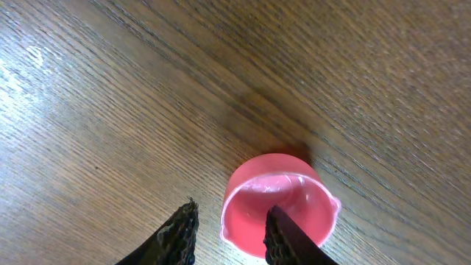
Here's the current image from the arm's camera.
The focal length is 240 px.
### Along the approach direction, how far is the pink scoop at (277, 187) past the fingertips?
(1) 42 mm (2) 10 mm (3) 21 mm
3

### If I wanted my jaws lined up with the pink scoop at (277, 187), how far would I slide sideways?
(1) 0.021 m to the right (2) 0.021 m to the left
1

